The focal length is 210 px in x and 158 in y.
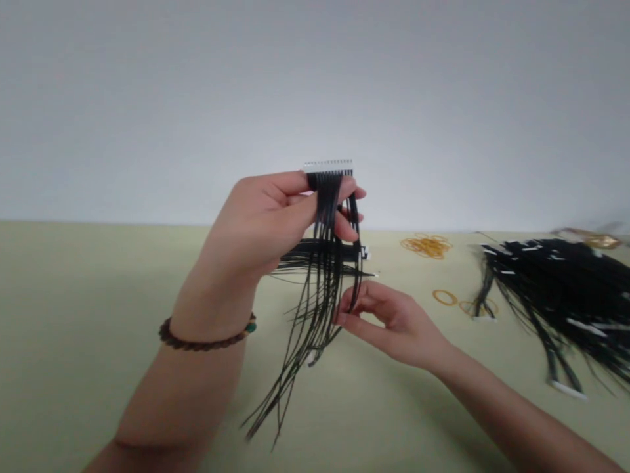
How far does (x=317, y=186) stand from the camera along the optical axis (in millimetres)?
130

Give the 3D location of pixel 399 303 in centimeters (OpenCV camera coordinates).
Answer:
(7.6, 8.0, 18.3)

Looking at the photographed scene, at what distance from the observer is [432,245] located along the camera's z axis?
591 mm

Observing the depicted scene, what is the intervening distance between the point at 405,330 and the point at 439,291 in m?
0.299

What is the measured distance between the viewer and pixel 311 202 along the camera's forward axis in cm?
12.6

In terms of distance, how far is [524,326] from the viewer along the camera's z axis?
0.344m

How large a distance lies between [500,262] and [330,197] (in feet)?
2.055

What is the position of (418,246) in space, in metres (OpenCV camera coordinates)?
(0.296, 0.039, 0.578)

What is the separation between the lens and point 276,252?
0.123 metres

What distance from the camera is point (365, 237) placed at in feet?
1.935

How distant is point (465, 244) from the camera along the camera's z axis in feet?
1.982

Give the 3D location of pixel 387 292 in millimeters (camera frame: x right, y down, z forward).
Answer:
(68, 70, 193)

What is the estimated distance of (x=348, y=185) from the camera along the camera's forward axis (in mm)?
131

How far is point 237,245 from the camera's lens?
119mm
